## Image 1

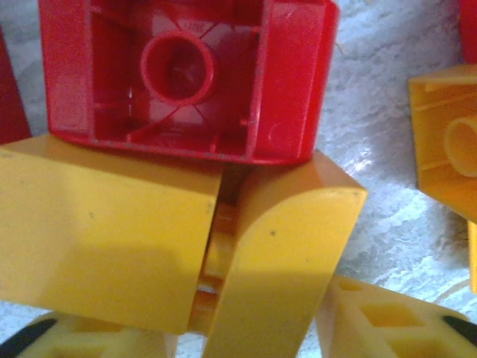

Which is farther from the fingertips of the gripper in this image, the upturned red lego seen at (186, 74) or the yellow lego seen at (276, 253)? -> the upturned red lego
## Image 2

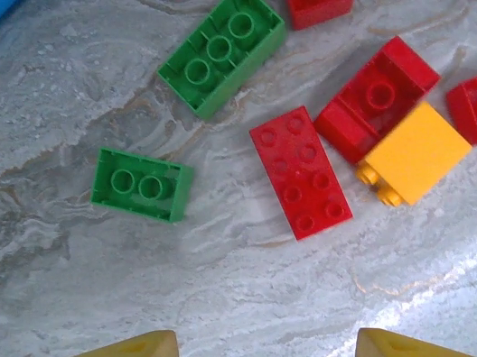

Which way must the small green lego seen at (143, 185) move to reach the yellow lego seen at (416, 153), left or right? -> right
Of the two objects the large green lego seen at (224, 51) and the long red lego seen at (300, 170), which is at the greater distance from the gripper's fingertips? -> the large green lego
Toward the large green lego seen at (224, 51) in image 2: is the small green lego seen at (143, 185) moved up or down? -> up
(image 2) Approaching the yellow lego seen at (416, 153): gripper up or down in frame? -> up
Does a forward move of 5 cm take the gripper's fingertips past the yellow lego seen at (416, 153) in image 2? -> no
